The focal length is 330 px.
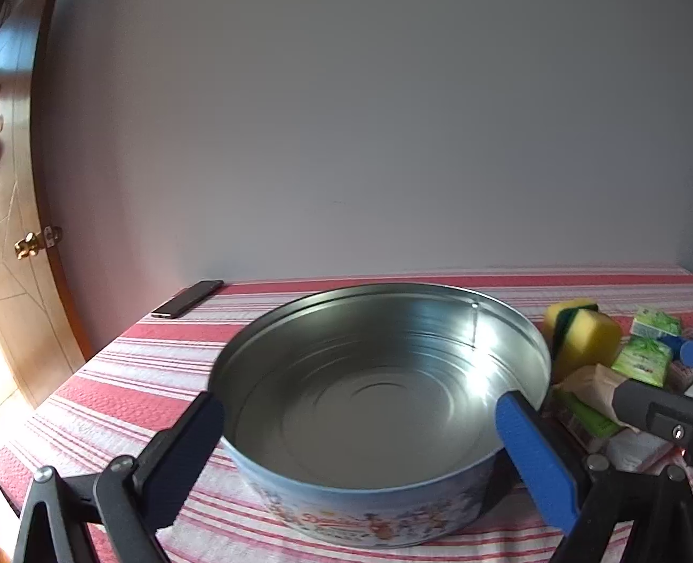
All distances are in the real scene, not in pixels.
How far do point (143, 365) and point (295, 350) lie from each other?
213 mm

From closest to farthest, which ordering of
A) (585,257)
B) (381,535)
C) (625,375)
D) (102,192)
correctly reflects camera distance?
(381,535), (625,375), (585,257), (102,192)

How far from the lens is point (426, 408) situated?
22.3cm

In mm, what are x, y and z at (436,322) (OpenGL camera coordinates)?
(78, -35, -273)

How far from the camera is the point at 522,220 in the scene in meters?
0.453

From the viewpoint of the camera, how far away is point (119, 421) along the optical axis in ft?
0.769

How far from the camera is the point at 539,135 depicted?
1.288ft

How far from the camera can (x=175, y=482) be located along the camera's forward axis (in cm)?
6.8

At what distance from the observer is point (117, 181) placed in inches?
21.77

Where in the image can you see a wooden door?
[6, 255]

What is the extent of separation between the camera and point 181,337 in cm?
39.1

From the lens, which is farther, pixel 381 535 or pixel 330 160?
pixel 330 160

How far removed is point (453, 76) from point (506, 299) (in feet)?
1.074

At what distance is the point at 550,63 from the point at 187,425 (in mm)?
565

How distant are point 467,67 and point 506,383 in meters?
0.427

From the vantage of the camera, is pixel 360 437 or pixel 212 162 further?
pixel 212 162

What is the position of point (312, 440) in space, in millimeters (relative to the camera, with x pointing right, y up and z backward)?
(-25, -110, -207)

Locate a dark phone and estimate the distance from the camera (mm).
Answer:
[187, 299], 505 mm

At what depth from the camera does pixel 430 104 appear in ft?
1.374

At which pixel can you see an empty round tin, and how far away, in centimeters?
(379, 394), 24.6 centimeters
